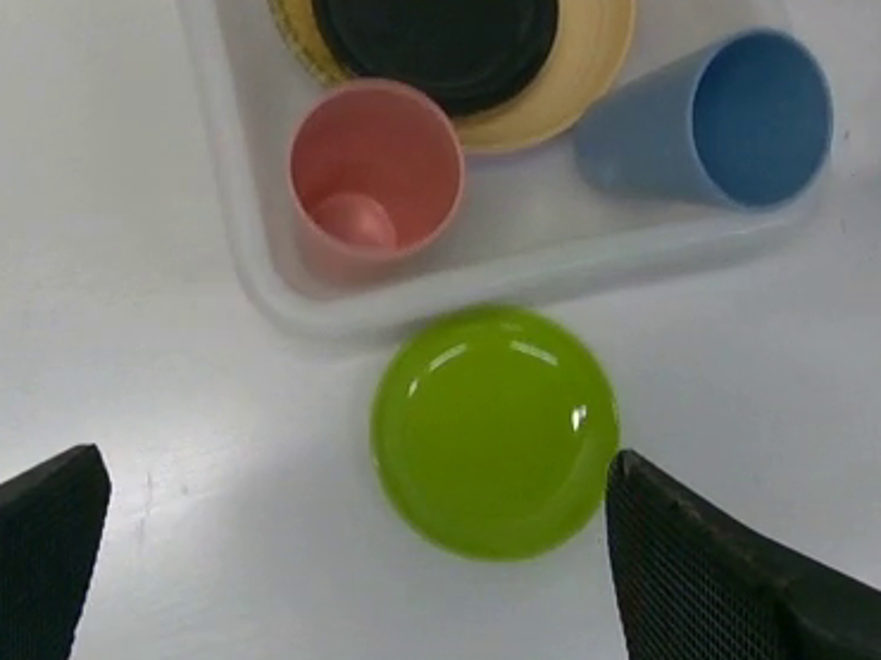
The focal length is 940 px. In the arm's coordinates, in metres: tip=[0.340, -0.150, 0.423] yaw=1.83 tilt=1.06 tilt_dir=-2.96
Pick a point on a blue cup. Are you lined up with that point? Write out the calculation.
Blue cup: pixel (729, 127)
Going straight down, the gripper lands at: (284, 506)
Error right in the picture: about 0.227 m
Error up in the picture: about 0.198 m
Picture right, in the arm's axes = (cos(yaw), sin(yaw)) = (cos(1.83), sin(1.83)) = (-0.256, 0.967)
Picture up, in the arm's axes = (-sin(yaw), cos(yaw)) = (-0.967, -0.256)
Move = error right * picture right + error up * picture up = 0.227 * (-0.256, 0.967) + 0.198 * (-0.967, -0.256) = (-0.250, 0.169) m
Target = tip + move = (0.340, -0.150) + (-0.250, 0.169) = (0.090, 0.019) m
Distance to move = sqrt((-0.250)^2 + 0.169^2) = 0.302 m
Lined up (within 0.02 m)? 0.302 >= 0.02, so no
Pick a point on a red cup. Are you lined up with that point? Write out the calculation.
Red cup: pixel (375, 167)
Going straight down, the gripper lands at: (284, 506)
Error right in the picture: about 0.044 m
Error up in the picture: about 0.185 m
Picture right, in the arm's axes = (cos(yaw), sin(yaw)) = (cos(1.83), sin(1.83)) = (-0.256, 0.967)
Picture up, in the arm's axes = (-sin(yaw), cos(yaw)) = (-0.967, -0.256)
Move = error right * picture right + error up * picture up = 0.044 * (-0.256, 0.967) + 0.185 * (-0.967, -0.256) = (-0.190, -0.005) m
Target = tip + move = (0.340, -0.150) + (-0.190, -0.005) = (0.150, -0.155) m
Distance to move = sqrt((-0.190)^2 + (-0.005)^2) = 0.190 m
Lined up (within 0.02 m)? 0.190 >= 0.02, so no
